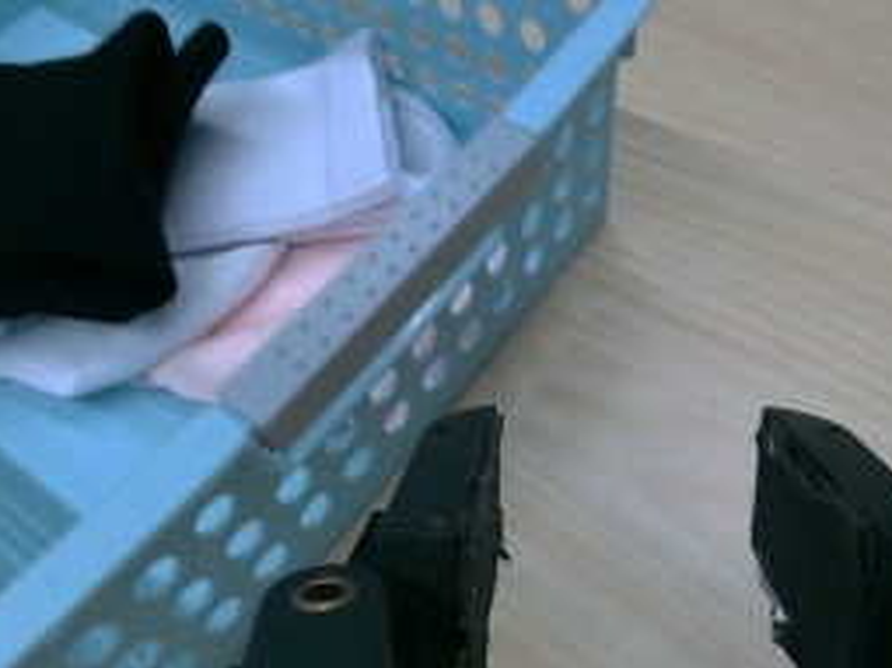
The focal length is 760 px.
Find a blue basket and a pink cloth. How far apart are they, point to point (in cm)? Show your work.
Blue basket: at (71, 582), depth ≈ 11.2 cm
Pink cloth: at (194, 372), depth ≈ 21.1 cm
Difference in the image plane ≈ 4.8 cm
Depth difference = 21.1 − 11.2 = 9.9 cm
Total distance = √(difference in the image plane² + depth difference²) = √(4.8² + 9.9²) = 11.0 cm
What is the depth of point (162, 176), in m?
0.216
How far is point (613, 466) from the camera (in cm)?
20.7
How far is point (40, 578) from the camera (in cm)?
11.1
